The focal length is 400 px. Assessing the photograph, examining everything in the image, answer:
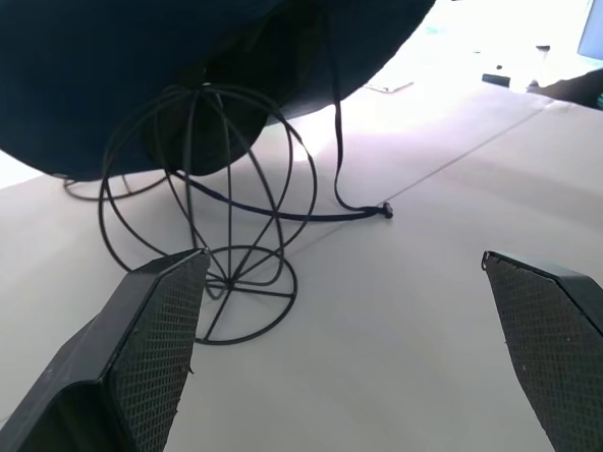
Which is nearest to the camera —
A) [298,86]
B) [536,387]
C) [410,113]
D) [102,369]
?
[102,369]

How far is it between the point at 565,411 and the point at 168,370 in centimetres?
7.2

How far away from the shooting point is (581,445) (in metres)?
0.064

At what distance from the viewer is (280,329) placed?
33.1 cm

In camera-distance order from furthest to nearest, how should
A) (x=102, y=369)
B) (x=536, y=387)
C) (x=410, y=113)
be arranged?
1. (x=410, y=113)
2. (x=536, y=387)
3. (x=102, y=369)

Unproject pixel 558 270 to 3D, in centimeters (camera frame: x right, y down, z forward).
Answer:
(5.0, 0.9, 7.6)

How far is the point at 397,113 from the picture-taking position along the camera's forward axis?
0.688m

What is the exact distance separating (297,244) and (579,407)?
1.149 feet

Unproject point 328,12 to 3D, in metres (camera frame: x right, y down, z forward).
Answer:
(0.019, -0.150, 0.282)

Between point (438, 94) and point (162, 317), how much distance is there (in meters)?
0.783

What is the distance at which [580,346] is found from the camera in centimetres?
6.5

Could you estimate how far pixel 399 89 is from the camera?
78.0cm

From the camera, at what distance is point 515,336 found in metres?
0.085

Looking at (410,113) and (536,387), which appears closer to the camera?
(536,387)

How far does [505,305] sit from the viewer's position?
0.293 ft

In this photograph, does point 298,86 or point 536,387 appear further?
point 298,86

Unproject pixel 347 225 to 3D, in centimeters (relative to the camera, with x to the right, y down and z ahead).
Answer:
(5.0, 0.0, 43.0)

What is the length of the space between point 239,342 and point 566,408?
0.922 ft

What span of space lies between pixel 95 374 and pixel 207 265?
44 mm

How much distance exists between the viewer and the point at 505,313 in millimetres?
89

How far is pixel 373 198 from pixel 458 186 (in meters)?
0.109

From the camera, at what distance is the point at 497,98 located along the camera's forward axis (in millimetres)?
725

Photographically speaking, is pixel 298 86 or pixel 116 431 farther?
pixel 298 86
